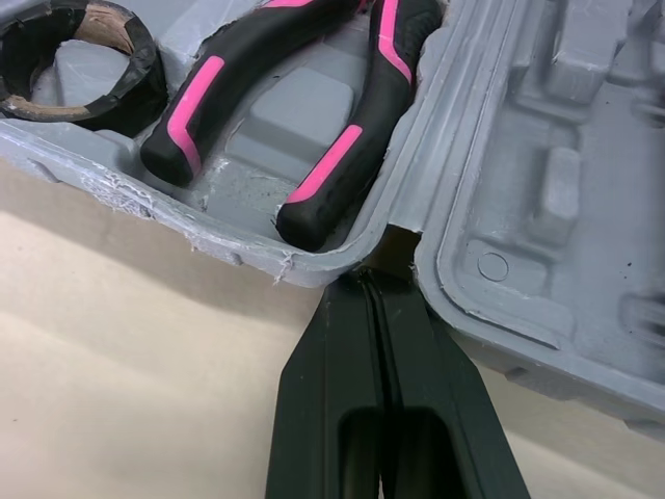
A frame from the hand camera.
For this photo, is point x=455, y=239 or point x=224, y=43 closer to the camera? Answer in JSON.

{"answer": "point x=455, y=239"}

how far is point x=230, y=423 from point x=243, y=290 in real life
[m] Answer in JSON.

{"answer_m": 0.029}

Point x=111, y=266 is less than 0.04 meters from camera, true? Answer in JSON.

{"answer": false}

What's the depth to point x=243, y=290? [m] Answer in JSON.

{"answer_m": 0.097}

